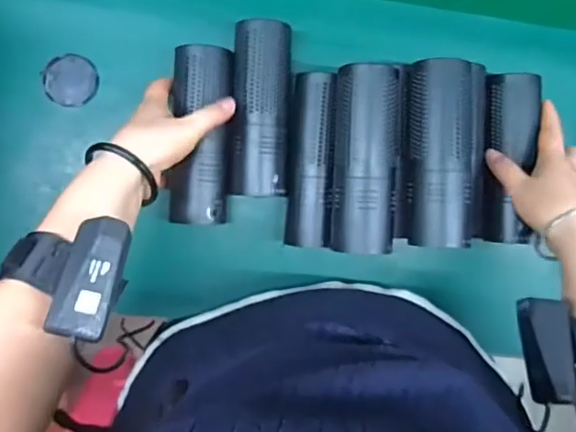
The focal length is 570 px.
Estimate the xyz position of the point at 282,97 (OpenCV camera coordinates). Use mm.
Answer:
(-4, -113, 526)

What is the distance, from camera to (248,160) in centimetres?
51.9

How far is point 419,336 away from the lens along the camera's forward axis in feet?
1.411

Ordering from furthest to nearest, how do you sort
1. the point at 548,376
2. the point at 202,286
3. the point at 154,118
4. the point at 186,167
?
the point at 202,286
the point at 186,167
the point at 154,118
the point at 548,376

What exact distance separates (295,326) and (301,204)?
5.78 inches

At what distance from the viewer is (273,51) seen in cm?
51.4

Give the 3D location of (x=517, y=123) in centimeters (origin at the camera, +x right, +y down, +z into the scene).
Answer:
(22.3, -9.0, 53.3)

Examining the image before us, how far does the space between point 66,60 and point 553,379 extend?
50.1 cm

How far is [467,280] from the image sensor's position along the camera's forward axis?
60.0cm

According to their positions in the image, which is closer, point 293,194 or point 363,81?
point 363,81

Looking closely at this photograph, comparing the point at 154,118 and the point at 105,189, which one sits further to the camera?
the point at 154,118

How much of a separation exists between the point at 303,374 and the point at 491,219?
313 mm

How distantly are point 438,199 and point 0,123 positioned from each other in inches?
16.56

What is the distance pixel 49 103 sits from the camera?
0.552m

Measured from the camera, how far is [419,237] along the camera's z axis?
1.600 ft

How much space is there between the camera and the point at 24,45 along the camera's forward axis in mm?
551

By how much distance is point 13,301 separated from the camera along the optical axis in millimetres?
355

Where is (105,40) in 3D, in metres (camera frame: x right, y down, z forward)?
(-0.195, -0.188, 0.594)

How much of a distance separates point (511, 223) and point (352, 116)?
0.188 m

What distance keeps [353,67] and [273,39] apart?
8.4 centimetres

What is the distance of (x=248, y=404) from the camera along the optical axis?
0.252 m

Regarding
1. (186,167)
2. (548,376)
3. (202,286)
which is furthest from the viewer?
(202,286)

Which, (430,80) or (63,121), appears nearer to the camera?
(430,80)
